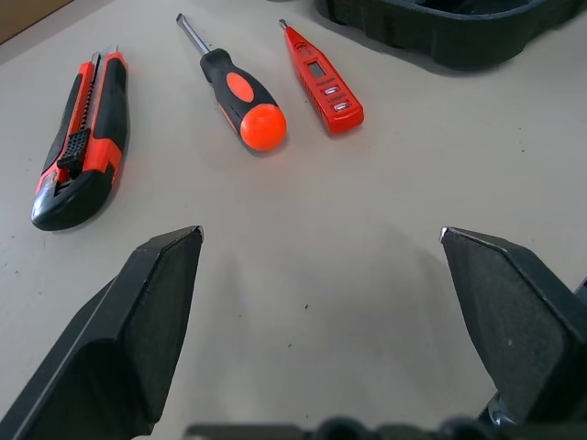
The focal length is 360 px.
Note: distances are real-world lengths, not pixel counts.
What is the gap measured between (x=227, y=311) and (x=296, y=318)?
0.080ft

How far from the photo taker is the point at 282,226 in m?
0.142

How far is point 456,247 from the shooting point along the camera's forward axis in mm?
96

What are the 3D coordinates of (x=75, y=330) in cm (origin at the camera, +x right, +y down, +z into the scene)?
(-3.6, 1.8, 6.0)

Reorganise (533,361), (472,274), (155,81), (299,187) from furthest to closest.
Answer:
1. (155,81)
2. (299,187)
3. (472,274)
4. (533,361)

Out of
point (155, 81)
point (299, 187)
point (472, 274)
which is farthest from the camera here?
point (155, 81)

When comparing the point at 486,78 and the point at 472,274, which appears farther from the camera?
the point at 486,78

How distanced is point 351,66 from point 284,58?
0.038 metres

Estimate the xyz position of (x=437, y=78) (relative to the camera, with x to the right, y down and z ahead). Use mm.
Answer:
(69, -69, 171)

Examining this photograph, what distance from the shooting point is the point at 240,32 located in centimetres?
21.8

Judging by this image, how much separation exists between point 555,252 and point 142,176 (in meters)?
0.169

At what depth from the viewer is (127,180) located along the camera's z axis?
0.171m

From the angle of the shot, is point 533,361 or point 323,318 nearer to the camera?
point 533,361

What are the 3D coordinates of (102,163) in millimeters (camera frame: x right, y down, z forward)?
(-86, -26, 162)

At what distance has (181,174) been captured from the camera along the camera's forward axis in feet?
0.549

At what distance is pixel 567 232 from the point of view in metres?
0.118

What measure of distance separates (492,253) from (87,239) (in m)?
0.153

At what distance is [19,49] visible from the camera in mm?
224

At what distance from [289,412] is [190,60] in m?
0.196

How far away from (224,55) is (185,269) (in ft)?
0.433

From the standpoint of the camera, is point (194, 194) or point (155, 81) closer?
point (194, 194)

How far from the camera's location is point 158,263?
0.236 ft

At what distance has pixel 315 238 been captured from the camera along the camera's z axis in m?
0.136
